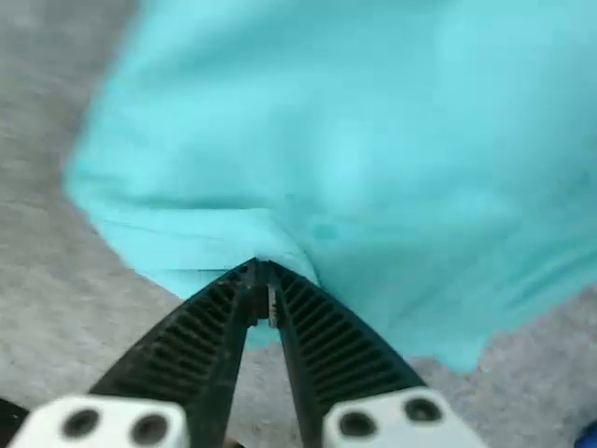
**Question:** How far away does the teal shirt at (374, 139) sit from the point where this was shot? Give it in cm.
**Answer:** approximately 14.1 centimeters

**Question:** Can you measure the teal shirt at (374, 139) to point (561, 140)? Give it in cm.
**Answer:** approximately 6.2 centimeters

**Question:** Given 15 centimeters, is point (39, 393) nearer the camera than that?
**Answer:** no

